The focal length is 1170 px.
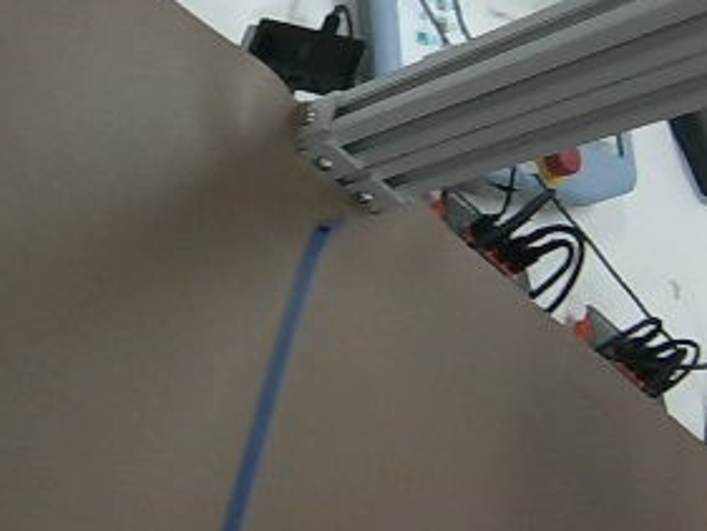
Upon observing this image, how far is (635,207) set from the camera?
95.0cm

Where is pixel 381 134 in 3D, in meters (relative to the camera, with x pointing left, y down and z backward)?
(-0.013, -0.065, -0.586)

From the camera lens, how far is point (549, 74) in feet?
1.72

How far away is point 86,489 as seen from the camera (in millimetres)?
473

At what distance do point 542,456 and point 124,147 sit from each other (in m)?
0.29

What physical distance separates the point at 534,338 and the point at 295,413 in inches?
7.13

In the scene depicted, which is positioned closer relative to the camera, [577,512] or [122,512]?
[122,512]

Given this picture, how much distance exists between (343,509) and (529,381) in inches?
6.11

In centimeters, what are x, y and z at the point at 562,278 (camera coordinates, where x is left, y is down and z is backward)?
(-14.5, 0.8, -85.7)

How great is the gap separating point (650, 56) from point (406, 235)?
174mm

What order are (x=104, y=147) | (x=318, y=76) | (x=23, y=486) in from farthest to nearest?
1. (x=318, y=76)
2. (x=104, y=147)
3. (x=23, y=486)

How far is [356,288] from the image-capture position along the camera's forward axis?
0.60 meters

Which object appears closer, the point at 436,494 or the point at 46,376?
the point at 46,376

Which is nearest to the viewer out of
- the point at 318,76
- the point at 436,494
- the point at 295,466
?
the point at 295,466

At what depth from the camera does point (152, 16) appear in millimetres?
544

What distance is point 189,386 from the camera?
1.698ft

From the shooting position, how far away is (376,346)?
0.60m

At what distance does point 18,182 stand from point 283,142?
15.1 centimetres

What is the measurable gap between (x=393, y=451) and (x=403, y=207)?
12.8 centimetres

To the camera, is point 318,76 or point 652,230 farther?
point 652,230

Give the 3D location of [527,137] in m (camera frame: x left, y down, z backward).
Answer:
(-0.078, -0.059, -0.550)

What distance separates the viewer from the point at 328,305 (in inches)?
22.90

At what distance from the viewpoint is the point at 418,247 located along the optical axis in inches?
24.89
